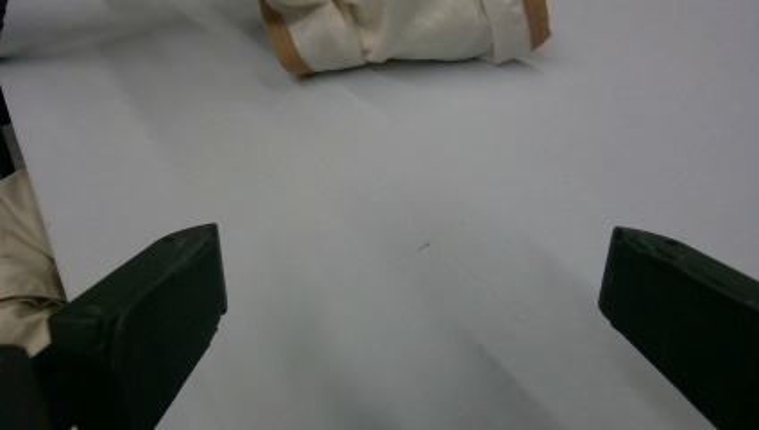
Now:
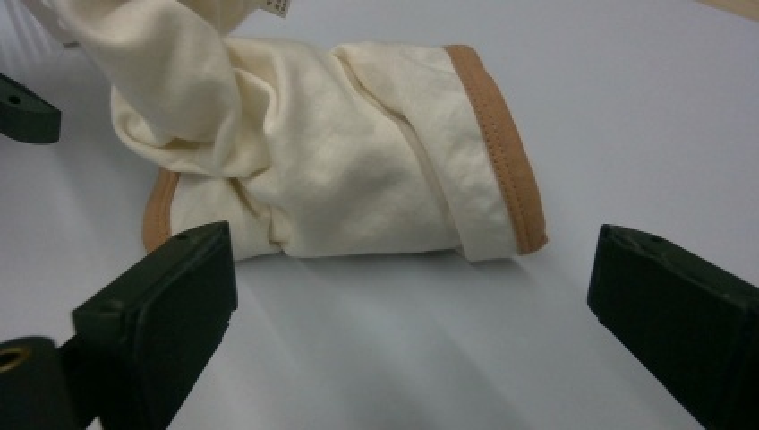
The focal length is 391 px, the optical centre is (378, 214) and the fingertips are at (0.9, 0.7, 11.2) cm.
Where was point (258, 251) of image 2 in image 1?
[352, 62]
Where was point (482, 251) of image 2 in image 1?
[505, 50]
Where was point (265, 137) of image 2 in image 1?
out of view
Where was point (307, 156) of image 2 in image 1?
out of view
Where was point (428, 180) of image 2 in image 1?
out of view
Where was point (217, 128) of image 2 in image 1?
out of view
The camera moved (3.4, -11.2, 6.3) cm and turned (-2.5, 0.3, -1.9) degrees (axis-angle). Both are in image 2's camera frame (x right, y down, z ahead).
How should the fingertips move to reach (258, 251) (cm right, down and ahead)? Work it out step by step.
Match in image 1: (352, 62)
Lens distortion: small
With the camera's turn undone = (352, 62) rotated by (2.5, -0.3, 1.9) degrees = (355, 41)
Parallax in y = 41 - 251 = -210 px
Pixels from centre = 41 - 214 = -173 px
Depth = (focal length × move down - pixels from centre × move ahead) / parallax = (391 × (-11.2) - (-173) × 6.3) / (-210) = (-4379.2 - (-1089.9)) / (-210) = -3289.3 / (-210) = 15.7 cm
Right of the camera = (x - centre x) × depth / focal length = (258 - 378) × 15.7 / 391 = -4.8 cm
Down from the camera = (y - centre y) × depth / focal length = (251 - 214) × 15.7 / 391 = 1.5 cm
Offset = (right, down, depth) - fingertips = (-4.8, 1.5, 15.7) - (0.9, 0.7, 11.2) = (-5.7, 0.8, 4.5) cm
Is that point where the fingertips would close? no
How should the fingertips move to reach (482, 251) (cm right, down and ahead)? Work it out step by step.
Match in image 1: (505, 50)
Lens distortion: small
With the camera's turn undone = (505, 50) rotated by (2.5, -0.3, 1.9) degrees = (511, 34)
Parallax in y = 34 - 251 = -217 px
Pixels from centre = 34 - 214 = -180 px
Depth = (focal length × move down - pixels from centre × move ahead) / parallax = (391 × (-11.2) - (-180) × 6.3) / (-217) = (-4379.2 - (-1134)) / (-217) = -3245.2 / (-217) = 15.0 cm
Right of the camera = (x - centre x) × depth / focal length = (482 - 378) × 15.0 / 391 = 4.0 cm
Down from the camera = (y - centre y) × depth / focal length = (251 - 214) × 15.0 / 391 = 1.4 cm
Offset = (right, down, depth) - fingertips = (4.0, 1.4, 15.0) - (0.9, 0.7, 11.2) = (3.1, 0.7, 3.8) cm
Is that point where the fingertips would close? no
